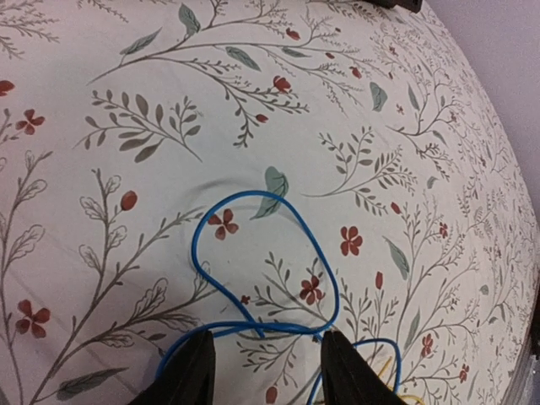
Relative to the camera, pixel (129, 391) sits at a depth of 7.8cm.
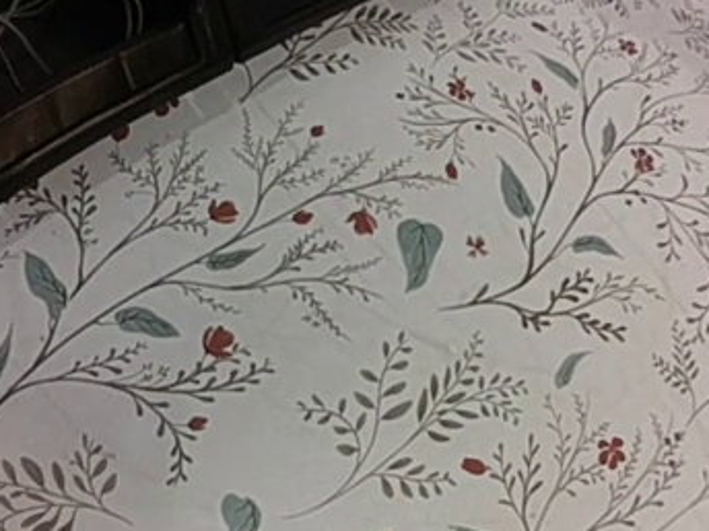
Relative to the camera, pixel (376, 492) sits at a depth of 23.3cm.
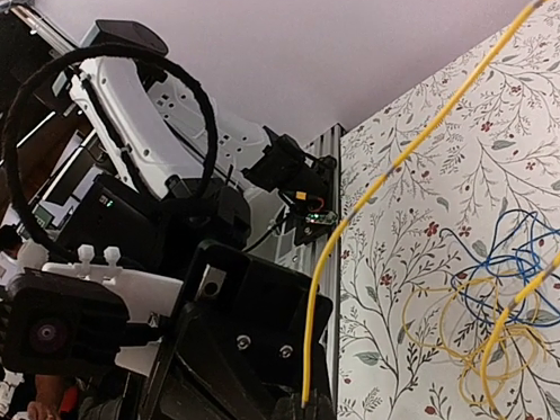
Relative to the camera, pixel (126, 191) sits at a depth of 25.1cm.
